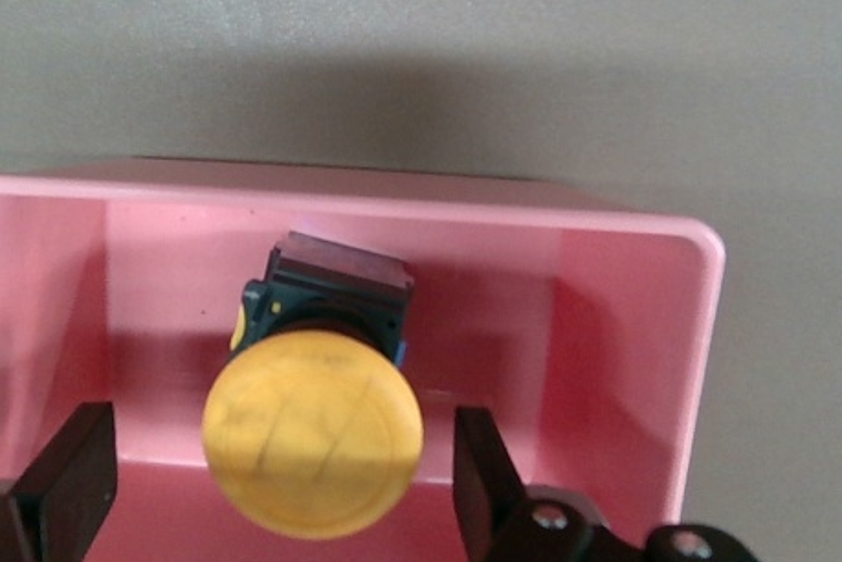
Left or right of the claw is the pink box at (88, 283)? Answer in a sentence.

In this image, the pink box at (88, 283) sits on the gripper's left.

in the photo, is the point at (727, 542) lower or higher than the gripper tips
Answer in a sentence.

In the photo, the point at (727, 542) appears lower than the gripper tips.

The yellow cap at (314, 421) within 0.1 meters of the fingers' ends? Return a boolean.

True

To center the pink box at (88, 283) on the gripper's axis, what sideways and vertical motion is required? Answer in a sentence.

In the end effector's frame, pointing the fingers straight at the pink box at (88, 283) calls for a shift of 5.5 centimeters left and 2.8 centimeters up.

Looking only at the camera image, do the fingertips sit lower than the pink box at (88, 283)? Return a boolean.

True.

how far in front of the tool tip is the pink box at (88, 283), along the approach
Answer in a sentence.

Along the tool axis, the pink box at (88, 283) sits beyond the tool tip by 2.9 centimeters.

